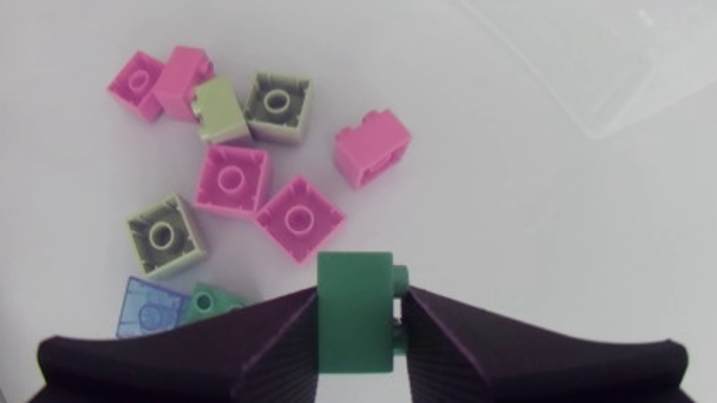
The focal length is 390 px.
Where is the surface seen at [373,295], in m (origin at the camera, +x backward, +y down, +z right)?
(-0.093, 0.023, 0.003)

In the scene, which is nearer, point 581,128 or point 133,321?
point 133,321

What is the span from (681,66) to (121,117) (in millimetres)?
463

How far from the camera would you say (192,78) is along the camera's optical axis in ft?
0.60

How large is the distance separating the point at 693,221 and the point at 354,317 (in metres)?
0.28

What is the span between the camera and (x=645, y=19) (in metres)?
0.27

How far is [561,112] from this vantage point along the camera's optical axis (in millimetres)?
229

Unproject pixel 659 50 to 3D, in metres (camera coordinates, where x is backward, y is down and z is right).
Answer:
(-0.262, -0.137, 0.276)

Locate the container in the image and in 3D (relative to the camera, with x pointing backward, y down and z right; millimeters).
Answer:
[611,21], at (-263, -156, 219)

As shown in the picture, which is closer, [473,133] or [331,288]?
[331,288]

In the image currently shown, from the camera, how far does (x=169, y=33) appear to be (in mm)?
224

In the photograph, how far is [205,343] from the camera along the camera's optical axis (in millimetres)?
55

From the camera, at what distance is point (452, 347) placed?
60mm

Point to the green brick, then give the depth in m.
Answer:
(355, 310), 0.092 m

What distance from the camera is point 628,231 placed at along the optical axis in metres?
0.21

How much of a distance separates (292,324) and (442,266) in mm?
139

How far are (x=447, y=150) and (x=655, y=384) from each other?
0.605 feet

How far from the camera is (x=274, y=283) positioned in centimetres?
18.9

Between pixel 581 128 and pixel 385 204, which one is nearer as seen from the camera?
pixel 385 204
